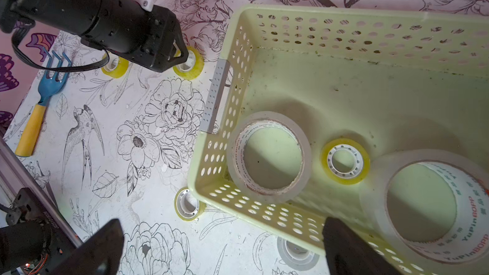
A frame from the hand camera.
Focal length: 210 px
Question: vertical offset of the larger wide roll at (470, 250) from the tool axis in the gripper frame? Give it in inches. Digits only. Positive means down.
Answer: +3.7

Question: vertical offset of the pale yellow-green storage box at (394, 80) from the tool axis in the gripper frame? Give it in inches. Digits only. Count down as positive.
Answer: -0.3

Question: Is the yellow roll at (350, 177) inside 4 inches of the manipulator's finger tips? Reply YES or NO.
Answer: NO.

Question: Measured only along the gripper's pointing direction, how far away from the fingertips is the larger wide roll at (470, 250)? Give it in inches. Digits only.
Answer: 2.1

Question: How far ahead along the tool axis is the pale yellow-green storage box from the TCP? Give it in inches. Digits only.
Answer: 7.1

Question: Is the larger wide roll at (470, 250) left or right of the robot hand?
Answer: right

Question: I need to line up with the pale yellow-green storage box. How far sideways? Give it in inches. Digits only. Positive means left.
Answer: -8.0

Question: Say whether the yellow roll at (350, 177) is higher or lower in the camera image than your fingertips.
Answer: Higher.

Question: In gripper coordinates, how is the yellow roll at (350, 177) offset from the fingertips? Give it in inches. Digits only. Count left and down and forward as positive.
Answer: [-5.5, +3.1, +4.7]

